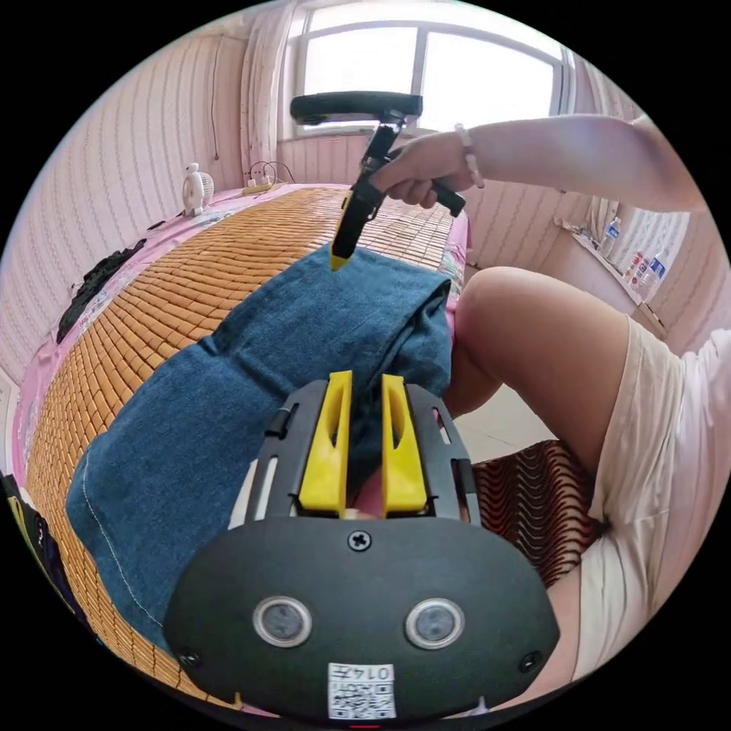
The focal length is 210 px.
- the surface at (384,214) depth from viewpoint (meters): 0.651
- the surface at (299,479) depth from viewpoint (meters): 0.066
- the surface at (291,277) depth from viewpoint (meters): 0.306
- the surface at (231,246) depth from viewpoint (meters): 0.483
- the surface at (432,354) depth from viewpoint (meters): 0.226
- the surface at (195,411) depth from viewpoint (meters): 0.187
